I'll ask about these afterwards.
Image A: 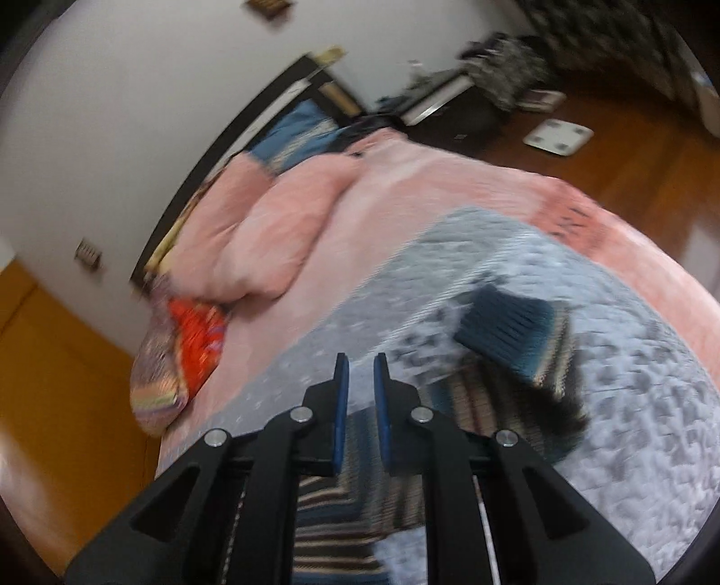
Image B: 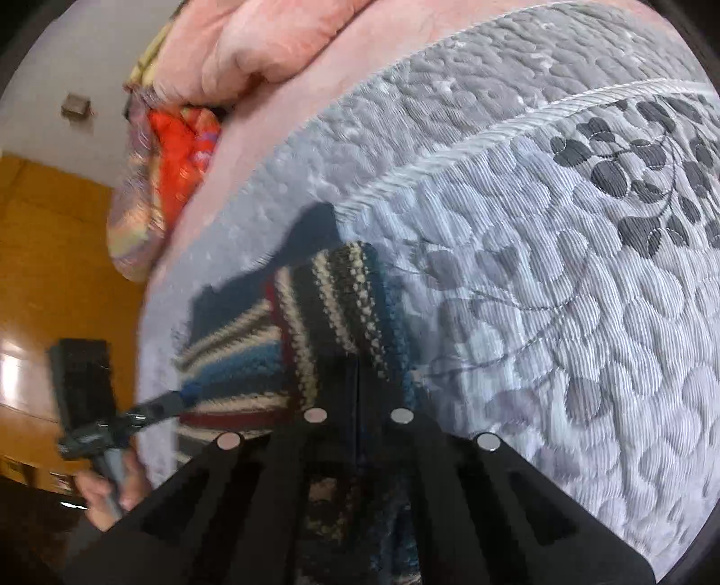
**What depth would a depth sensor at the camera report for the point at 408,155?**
Looks like 156 mm.

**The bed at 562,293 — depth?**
About 90 mm from the camera.

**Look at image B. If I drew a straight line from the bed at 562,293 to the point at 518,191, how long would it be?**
That's roughly 52 mm.

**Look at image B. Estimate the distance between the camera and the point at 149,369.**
Looks like 582 mm.

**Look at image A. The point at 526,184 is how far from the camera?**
381 mm from the camera.

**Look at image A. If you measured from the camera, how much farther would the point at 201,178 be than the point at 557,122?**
It's 379 mm farther away.

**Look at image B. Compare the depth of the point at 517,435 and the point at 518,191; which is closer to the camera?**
The point at 517,435, by the look of it.

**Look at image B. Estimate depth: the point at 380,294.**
I'd estimate 137 mm.

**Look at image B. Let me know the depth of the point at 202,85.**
451 mm.

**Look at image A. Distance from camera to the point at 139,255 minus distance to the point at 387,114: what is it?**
Around 379 mm deeper.

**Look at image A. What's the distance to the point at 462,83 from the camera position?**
Maybe 1040 mm.

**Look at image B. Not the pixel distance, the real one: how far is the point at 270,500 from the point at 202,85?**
That's roughly 794 mm.

